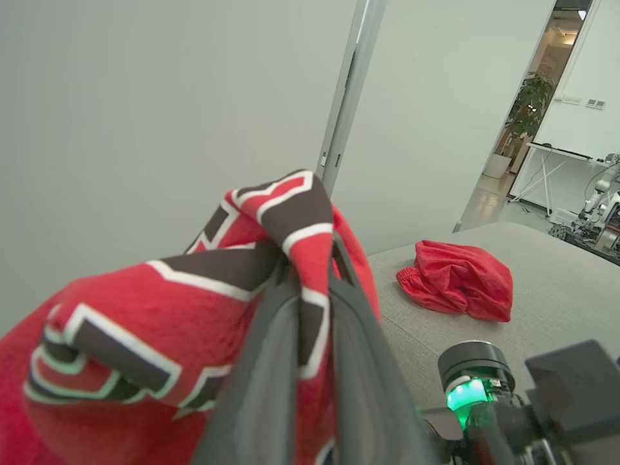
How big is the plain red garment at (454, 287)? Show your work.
Actual size ≈ 11.2 cm
Endpoints: (450, 313), (463, 245)
Size in the image = √((463 - 450)² + (313 - 245)²) = 69 px
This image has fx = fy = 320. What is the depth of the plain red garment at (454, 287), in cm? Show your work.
Depth = focal length · actual size / size in the image = 320 · 11.2 / 69 = 51.9 cm
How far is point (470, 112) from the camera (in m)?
1.106
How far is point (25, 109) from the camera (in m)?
0.390
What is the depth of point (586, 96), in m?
2.791
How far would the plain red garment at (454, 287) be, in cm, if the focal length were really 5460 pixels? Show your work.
Depth = focal length · actual size / size in the image = 5460 · 11.2 / 69 = 886.3 cm
